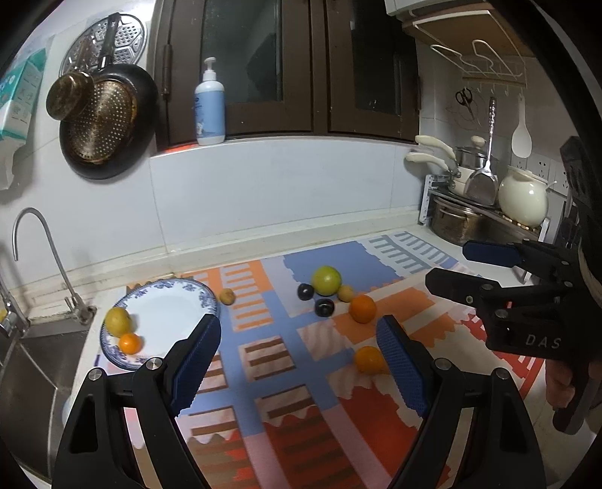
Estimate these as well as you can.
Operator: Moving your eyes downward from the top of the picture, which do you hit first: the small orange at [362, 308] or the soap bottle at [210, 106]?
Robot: the soap bottle
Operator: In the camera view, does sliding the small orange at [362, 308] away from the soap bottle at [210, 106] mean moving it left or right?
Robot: right
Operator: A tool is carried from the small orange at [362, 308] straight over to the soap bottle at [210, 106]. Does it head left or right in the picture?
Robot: left
